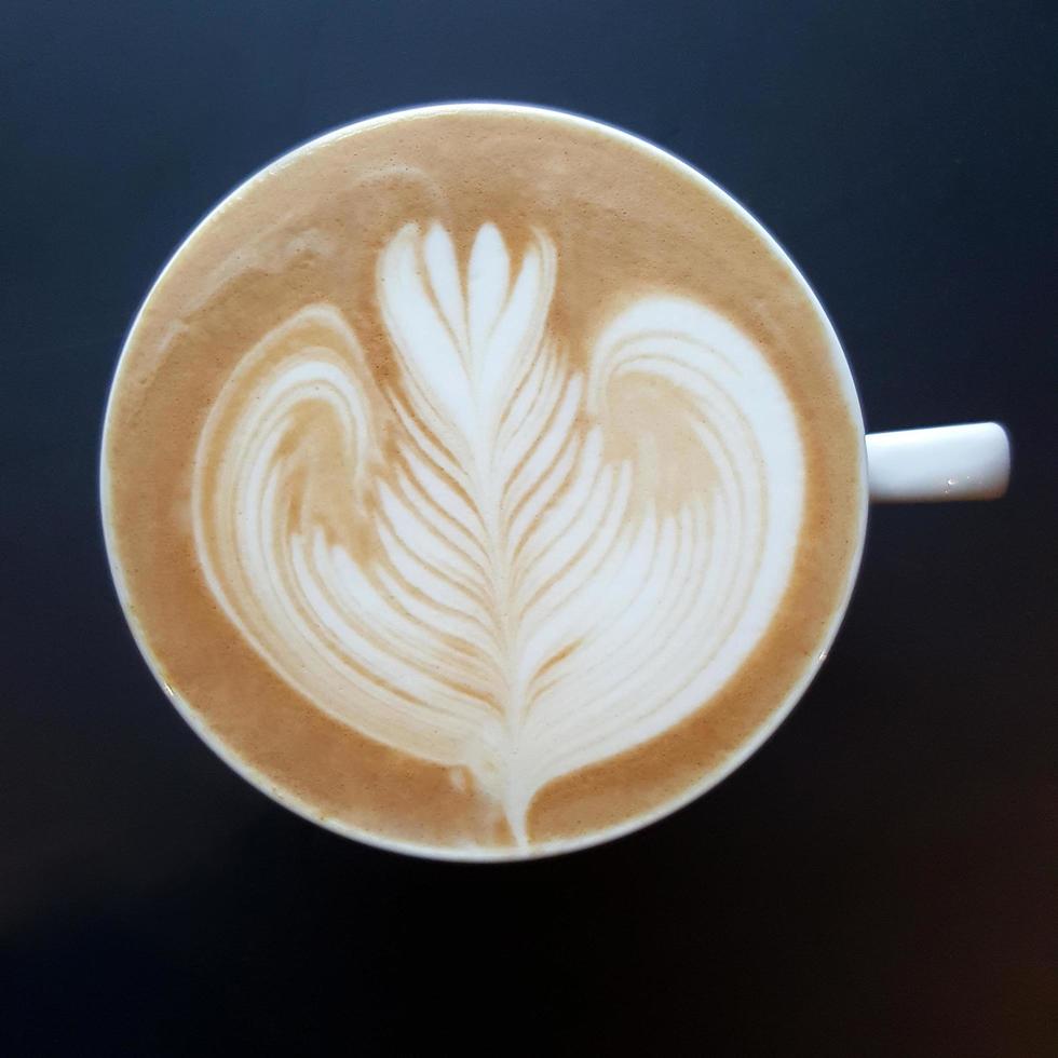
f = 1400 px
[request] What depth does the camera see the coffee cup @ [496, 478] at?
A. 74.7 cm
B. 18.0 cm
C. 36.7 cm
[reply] B
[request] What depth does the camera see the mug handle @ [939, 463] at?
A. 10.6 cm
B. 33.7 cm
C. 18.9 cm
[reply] C
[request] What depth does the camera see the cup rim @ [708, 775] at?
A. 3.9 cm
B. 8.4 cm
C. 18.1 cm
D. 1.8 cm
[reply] C
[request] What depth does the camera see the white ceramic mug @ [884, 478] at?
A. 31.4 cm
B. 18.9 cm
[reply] B
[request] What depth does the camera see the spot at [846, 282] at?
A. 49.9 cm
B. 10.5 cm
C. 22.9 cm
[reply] C
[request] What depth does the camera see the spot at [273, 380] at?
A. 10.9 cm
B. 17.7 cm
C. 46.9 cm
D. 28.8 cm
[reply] B
